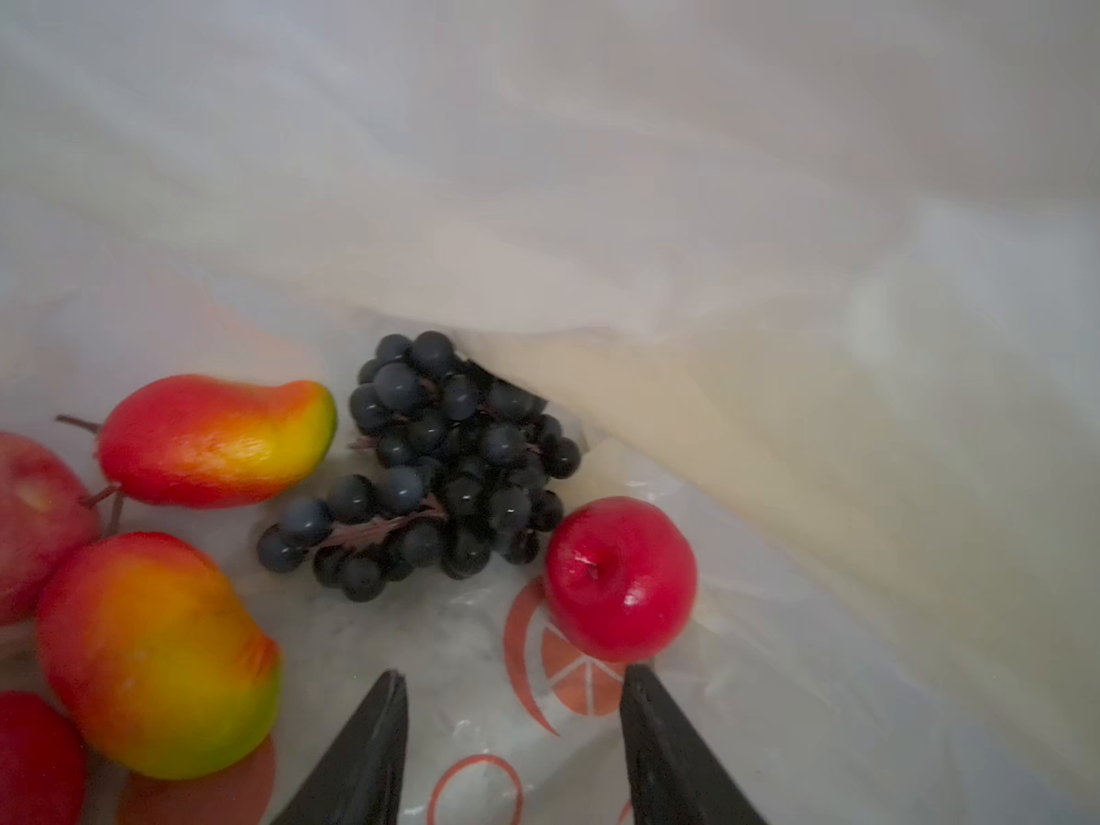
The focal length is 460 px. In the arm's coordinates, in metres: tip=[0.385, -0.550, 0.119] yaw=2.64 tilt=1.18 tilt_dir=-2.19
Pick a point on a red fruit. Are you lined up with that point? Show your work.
Red fruit: pixel (620, 562)
Where the gripper would land if it went straight down: (444, 755)
Gap right in the image ≈ 0.054 m
Gap up in the image ≈ 0.052 m
Image right, in the arm's axes = (cos(yaw), sin(yaw)) = (cos(2.64), sin(2.64)) = (-0.877, 0.481)
Image up, in the arm's axes = (-sin(yaw), cos(yaw)) = (-0.481, -0.877)
Move = gap right × image right + gap up × image up = 0.054 × (-0.877, 0.481) + 0.052 × (-0.481, -0.877) = (-0.072, -0.020) m
Target = tip + move = (0.385, -0.550) + (-0.072, -0.020) = (0.313, -0.570) m
Length of the move = √((-0.072)² + (-0.020)²) = 0.075 m
Lined up (within 0.02 m)? 0.075 ≥ 0.02, so no
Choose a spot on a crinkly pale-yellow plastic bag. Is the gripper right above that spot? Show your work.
Crinkly pale-yellow plastic bag: pixel (230, 167)
Where the gripper would land if it went straight down: (444, 755)
Gap right in the image ≈ -0.176 m
Gap up in the image ≈ 0.307 m
Image right, in the arm's axes = (cos(yaw), sin(yaw)) = (cos(2.64), sin(2.64)) = (-0.877, 0.481)
Image up, in the arm's axes = (-sin(yaw), cos(yaw)) = (-0.481, -0.877)
Move = gap right × image right + gap up × image up = -0.176 × (-0.877, 0.481) + 0.307 × (-0.481, -0.877) = (0.007, -0.354) m
Target = tip + move = (0.385, -0.550) + (0.007, -0.354) = (0.392, -0.904) m
Length of the move = √(0.007² + (-0.354)²) = 0.354 m
Lined up (within 0.02 m)? 0.354 ≥ 0.02, so no
